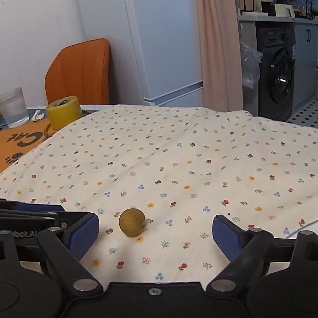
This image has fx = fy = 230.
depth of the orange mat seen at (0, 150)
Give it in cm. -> ~46.6cm
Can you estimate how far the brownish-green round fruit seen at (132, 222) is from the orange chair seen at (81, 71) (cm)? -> ~105.6cm
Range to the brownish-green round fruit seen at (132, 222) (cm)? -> ~21.6cm
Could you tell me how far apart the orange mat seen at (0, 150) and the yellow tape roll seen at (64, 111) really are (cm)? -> ~18.8cm
